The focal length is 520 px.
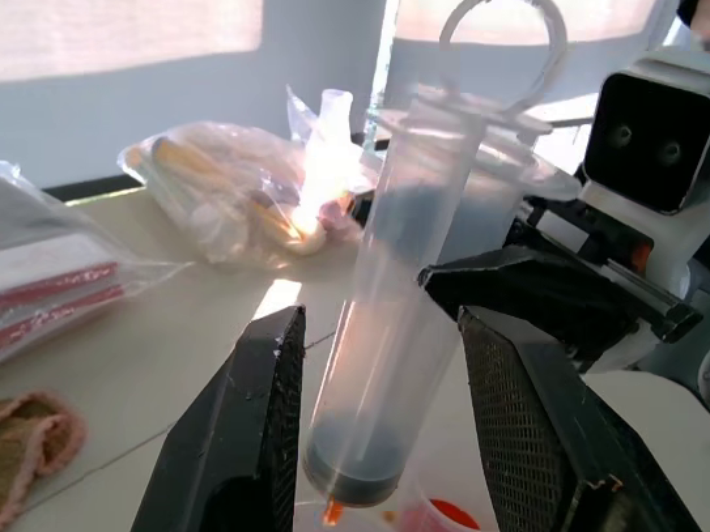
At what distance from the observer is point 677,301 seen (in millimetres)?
163

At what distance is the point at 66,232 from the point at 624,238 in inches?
18.88

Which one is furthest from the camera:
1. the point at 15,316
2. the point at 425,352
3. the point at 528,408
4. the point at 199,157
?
the point at 199,157

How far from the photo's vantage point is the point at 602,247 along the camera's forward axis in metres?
0.183

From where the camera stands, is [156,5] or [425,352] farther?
[156,5]

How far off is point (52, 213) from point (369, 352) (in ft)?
1.561

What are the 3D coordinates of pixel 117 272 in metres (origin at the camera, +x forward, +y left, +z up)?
(0.462, 0.219, -0.006)

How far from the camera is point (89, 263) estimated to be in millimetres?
448

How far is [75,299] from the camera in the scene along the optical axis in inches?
16.99

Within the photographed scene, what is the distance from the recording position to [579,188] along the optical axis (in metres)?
0.195

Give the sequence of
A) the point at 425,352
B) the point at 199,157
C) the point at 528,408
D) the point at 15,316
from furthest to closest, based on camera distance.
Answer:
the point at 199,157
the point at 15,316
the point at 425,352
the point at 528,408

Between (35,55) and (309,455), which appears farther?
(35,55)

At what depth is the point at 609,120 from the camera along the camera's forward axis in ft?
0.592

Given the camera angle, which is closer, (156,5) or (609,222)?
(609,222)

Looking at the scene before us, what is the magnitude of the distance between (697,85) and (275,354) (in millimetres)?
157

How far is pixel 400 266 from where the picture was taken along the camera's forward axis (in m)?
0.148

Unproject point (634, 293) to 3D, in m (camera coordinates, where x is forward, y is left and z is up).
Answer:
(0.168, -0.090, -0.009)

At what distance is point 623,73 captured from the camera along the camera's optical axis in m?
0.174

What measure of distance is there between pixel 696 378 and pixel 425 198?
18.8 cm

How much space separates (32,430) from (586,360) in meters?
0.347

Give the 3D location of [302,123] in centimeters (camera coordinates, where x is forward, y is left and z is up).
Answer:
(78.1, 8.1, 21.5)

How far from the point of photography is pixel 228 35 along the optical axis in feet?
2.816
